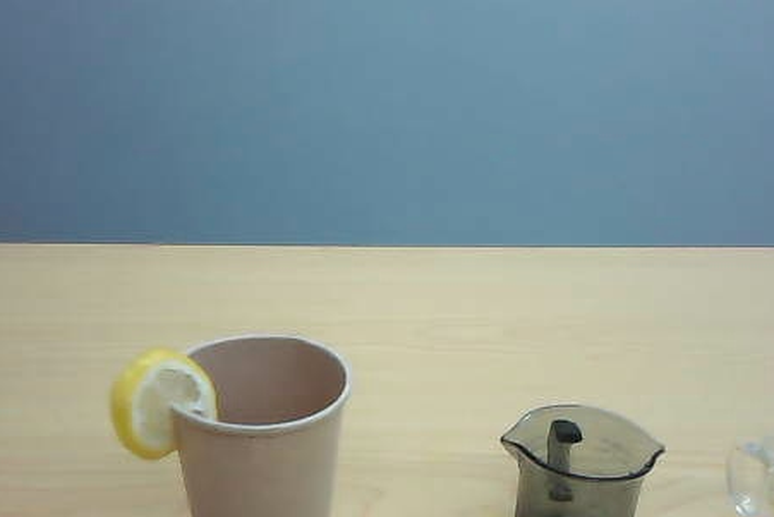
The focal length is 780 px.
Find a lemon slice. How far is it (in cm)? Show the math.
Pixel: (158, 404)
Edge pixels: (117, 437), (199, 366)
Size in pixels = sqrt((199 - 117)**2 + (437 - 366)**2) = 108 px
Actual size ~ 4.0 cm
Distance from the camera = focal length * actual size / size in pixels = 780 * 4.0 / 108 = 28.9 cm
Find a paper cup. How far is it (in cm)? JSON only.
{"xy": [263, 464], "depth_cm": 28.1}
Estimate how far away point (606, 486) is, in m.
0.31
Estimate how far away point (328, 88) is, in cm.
160.2
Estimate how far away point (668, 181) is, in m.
1.87
